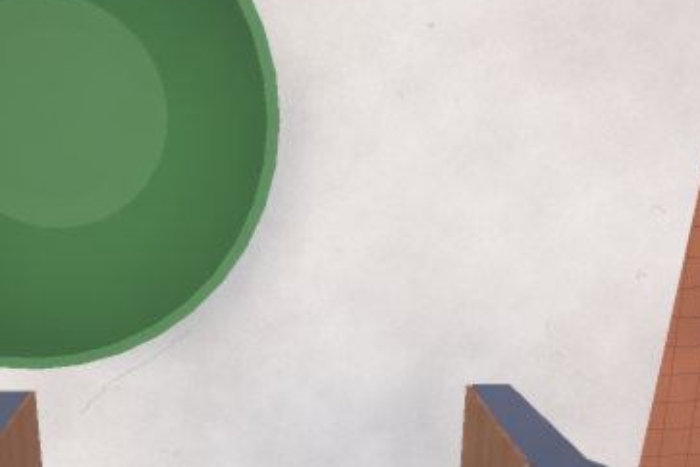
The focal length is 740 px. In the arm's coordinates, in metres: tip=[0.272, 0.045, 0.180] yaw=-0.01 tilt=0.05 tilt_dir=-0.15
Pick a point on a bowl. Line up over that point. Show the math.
Bowl: pixel (8, 97)
Where the gripper would land: (237, 302)
Offset right in the picture ≈ -0.063 m
Offset up in the picture ≈ 0.062 m
Picture right, in the arm's axes = (cos(yaw), sin(yaw)) = (cos(-0.01), sin(-0.01)) = (1.000, -0.010)
Picture up, in the arm's axes = (-sin(yaw), cos(yaw)) = (0.010, 1.000)
Move = offset right × picture right + offset up × picture up = -0.063 × (1.000, -0.010) + 0.062 × (0.010, 1.000) = (-0.062, 0.063) m
Goal = tip + move = (0.272, 0.045) + (-0.062, 0.063) = (0.210, 0.108) m
Length of the move = √((-0.062)² + 0.063²) = 0.088 m
Lined up already (within 0.02 m)? 0.088 ≥ 0.02, so no
